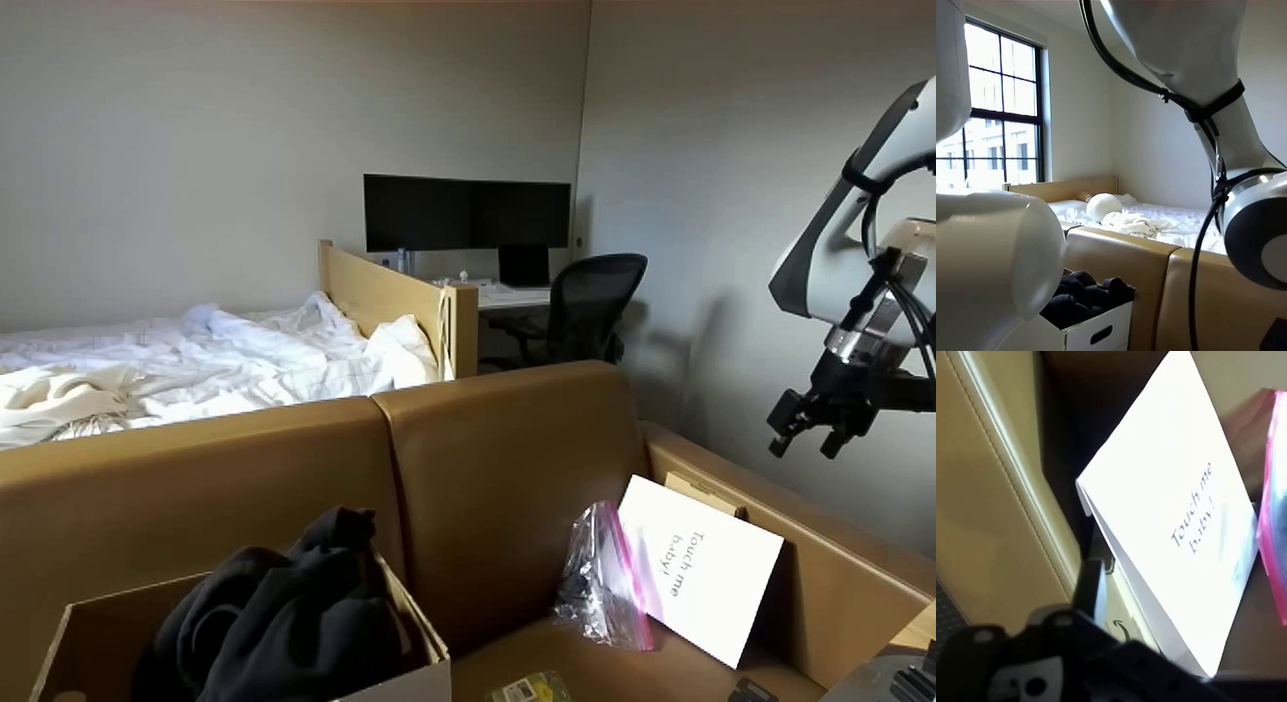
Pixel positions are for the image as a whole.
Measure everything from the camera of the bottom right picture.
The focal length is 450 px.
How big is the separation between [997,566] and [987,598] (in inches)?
1.31

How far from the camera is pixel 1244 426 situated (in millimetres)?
524

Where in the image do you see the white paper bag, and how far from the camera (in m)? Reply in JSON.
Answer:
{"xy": [1167, 489], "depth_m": 0.429}

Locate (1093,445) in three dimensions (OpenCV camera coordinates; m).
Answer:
(-0.022, -0.102, 0.570)

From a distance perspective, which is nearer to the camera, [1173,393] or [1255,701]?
[1255,701]

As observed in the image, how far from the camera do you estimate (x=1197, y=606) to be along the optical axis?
0.483m

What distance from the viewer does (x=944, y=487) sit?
12.14 inches

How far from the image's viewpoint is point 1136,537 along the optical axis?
1.295 ft

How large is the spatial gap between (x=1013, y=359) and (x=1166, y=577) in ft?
0.762

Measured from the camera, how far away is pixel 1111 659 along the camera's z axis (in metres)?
0.092

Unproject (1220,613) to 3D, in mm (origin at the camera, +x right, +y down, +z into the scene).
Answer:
(129, 103, 522)

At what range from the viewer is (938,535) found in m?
0.328

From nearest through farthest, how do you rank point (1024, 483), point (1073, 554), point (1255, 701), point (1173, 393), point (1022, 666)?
point (1255, 701) < point (1022, 666) < point (1024, 483) < point (1073, 554) < point (1173, 393)

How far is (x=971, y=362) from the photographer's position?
10.57 inches

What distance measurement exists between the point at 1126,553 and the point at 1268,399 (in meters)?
0.263

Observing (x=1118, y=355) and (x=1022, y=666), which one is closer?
(x=1022, y=666)

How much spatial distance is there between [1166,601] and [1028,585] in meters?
0.142

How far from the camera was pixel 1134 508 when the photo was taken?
39.2cm
